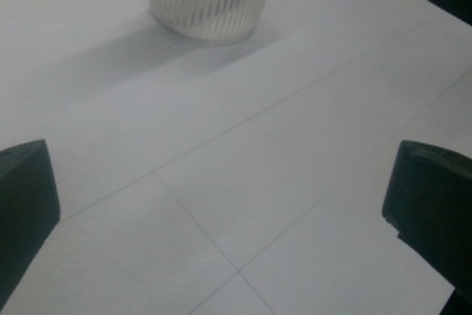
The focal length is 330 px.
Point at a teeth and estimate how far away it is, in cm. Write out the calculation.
Location: (220, 20)
Endpoints: (159, 20), (256, 20)
Size in pixels = 256 - 159 = 97 px
True size ~ 10.1 cm
Distance from the camera = focal length * true size / size in pixels = 330 * 10.1 / 97 = 34.4 cm
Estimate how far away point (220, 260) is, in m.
0.216
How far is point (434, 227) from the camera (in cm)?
7.5
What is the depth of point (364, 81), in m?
0.361
